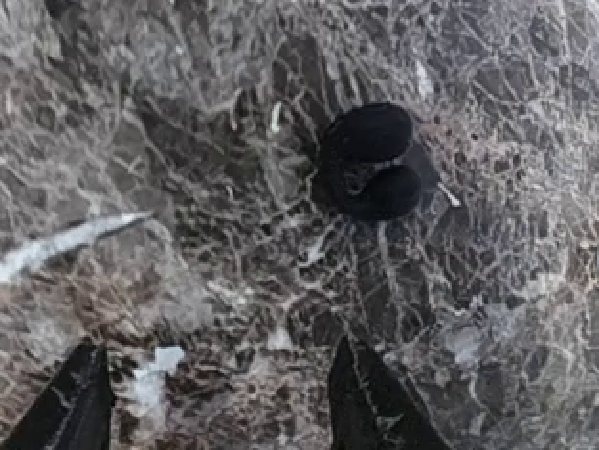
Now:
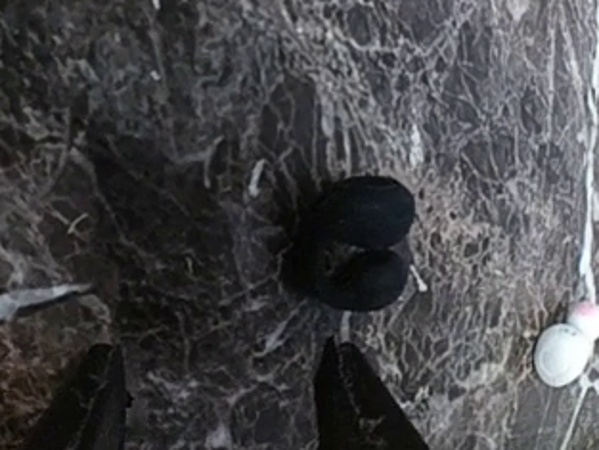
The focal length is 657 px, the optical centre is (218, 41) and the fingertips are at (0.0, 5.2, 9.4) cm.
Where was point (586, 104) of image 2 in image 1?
out of view
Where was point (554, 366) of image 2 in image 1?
out of view
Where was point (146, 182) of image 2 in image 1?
[184, 130]
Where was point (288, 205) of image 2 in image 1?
[307, 138]
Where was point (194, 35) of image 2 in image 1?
[205, 16]
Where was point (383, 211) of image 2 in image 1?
[381, 127]
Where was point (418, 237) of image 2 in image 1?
[440, 157]
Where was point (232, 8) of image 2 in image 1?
out of view
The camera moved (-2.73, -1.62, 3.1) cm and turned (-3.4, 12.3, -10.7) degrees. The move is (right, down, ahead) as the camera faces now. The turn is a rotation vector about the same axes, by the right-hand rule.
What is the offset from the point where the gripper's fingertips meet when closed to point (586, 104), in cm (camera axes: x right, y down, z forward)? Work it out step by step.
Match in image 1: out of view, so can't triangulate
Estimated depth ~ 17.1 cm
Right of the camera ~ 10.8 cm
Down from the camera ~ 1.8 cm
From the fingertips = (right, down, depth) - fingertips = (10.8, 1.8, 17.1) - (0.0, 5.2, 9.4) = (10.8, -3.4, 7.7) cm
If I closed now, would that point be between the fingertips? no
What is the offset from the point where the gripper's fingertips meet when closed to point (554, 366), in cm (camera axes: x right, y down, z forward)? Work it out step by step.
Match in image 1: out of view, so can't triangulate
Estimated depth ~ 14.7 cm
Right of the camera ~ 9.1 cm
Down from the camera ~ 8.8 cm
From the fingertips = (right, down, depth) - fingertips = (9.1, 8.8, 14.7) - (0.0, 5.2, 9.4) = (9.1, 3.6, 5.3) cm
If I closed now, would that point be between the fingertips? no
